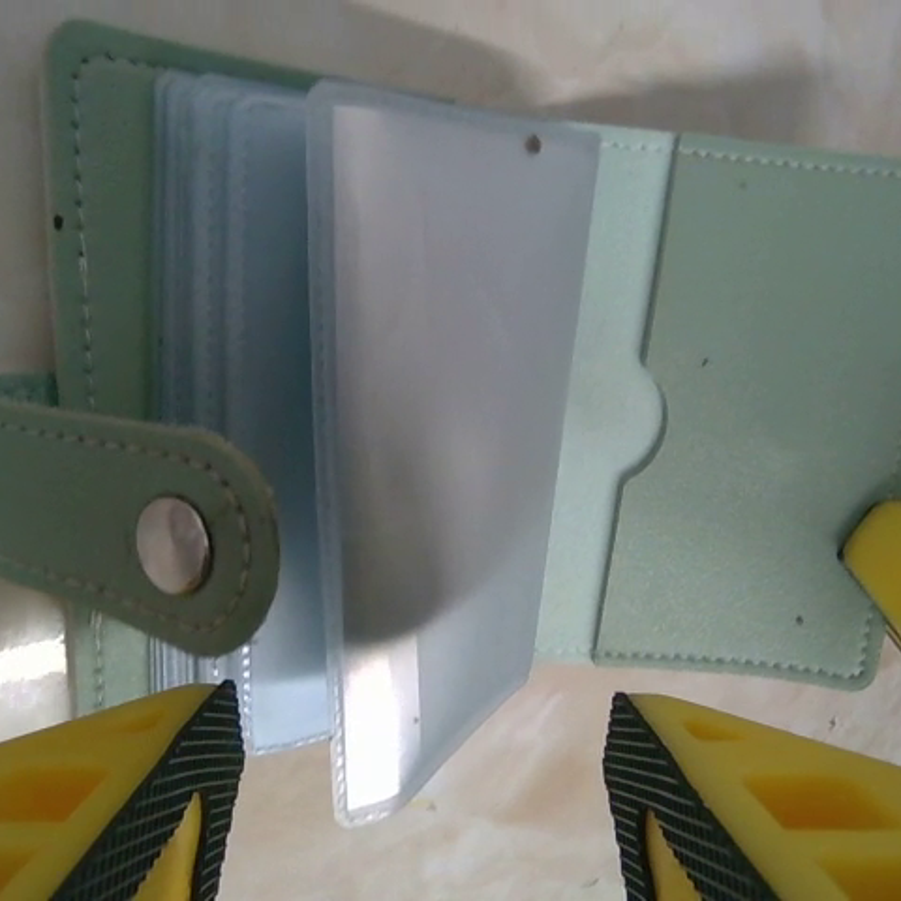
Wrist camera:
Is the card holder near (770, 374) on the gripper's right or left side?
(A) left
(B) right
(B) right
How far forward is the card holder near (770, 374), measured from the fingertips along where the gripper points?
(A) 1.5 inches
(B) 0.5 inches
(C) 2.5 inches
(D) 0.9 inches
(C) 2.5 inches
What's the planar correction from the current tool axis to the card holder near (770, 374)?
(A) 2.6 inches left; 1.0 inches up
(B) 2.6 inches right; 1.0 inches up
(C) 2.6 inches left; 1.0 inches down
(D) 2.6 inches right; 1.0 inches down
(B) 2.6 inches right; 1.0 inches up
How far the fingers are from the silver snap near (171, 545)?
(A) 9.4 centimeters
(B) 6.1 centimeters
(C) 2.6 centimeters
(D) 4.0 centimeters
(D) 4.0 centimeters
